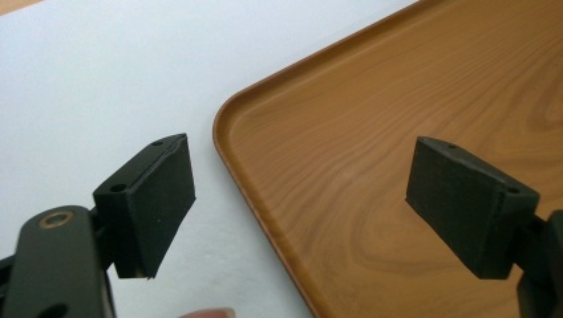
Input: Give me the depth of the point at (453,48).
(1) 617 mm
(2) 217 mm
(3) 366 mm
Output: 2
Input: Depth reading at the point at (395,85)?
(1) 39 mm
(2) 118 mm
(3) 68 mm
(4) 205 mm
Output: 4
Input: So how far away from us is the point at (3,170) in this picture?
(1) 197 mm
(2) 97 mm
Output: 1
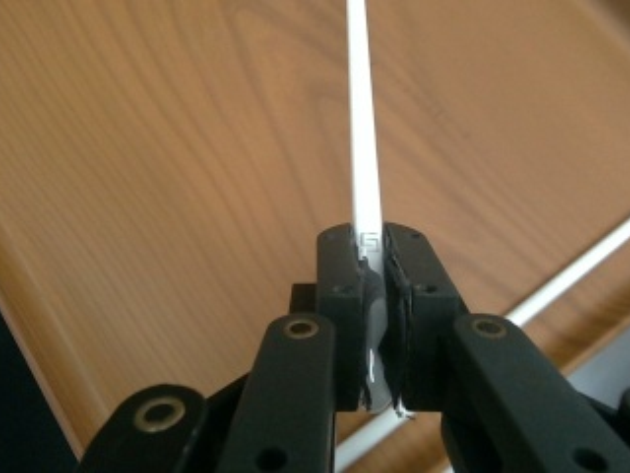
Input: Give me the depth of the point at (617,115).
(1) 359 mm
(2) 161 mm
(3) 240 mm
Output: 2
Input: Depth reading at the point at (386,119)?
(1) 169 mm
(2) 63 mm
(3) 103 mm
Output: 1
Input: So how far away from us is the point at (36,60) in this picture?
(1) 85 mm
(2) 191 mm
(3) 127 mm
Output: 2
